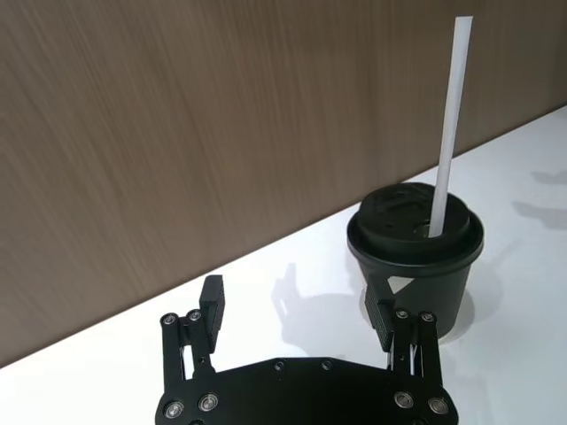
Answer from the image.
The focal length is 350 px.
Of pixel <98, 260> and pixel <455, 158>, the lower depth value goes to pixel <98, 260>.
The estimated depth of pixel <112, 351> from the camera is 322 mm.
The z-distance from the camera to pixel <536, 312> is 284 mm.
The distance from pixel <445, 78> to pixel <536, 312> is 329 mm.
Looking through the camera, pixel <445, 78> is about 475 mm away.
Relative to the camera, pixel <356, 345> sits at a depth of 286 mm.
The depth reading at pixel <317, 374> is 124 mm.
